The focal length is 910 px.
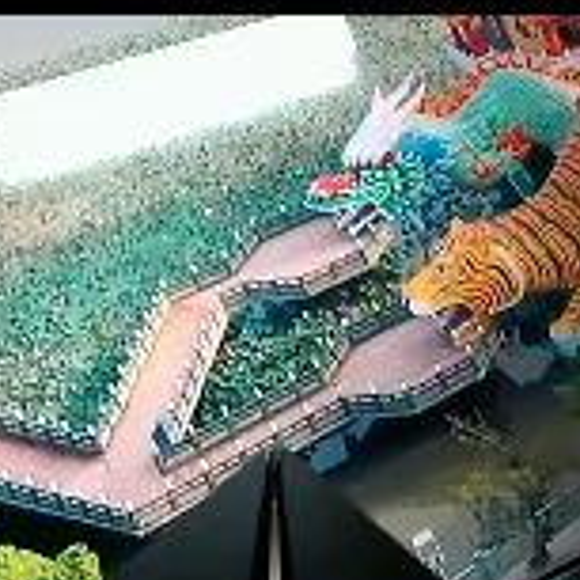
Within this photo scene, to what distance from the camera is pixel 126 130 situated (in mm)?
457

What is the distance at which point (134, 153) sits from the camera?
455 millimetres

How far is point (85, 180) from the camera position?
1.464 feet

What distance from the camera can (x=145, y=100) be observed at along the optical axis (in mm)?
463
